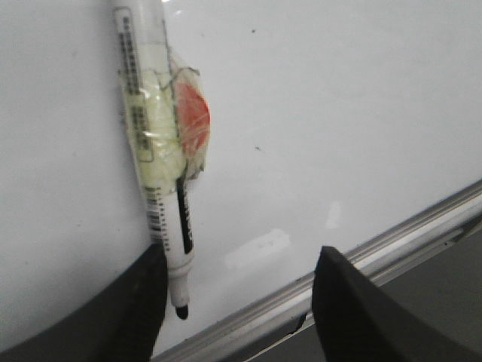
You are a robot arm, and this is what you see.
Prompt: what's the in-plane offset to the marker seen at x=154, y=151 from the tool tip's line
Reply in plain English.
Response: In its own frame, the gripper should go toward the marker seen at x=154, y=151 by 26 mm to the left and 37 mm up.

Prompt: How far ahead of your fingertips is the marker seen at x=154, y=151, counting only the way the gripper faces? Reply in plain English.
Response: The forward distance from the fingertips along the gripper's pointing direction to the marker seen at x=154, y=151 is 9 mm.

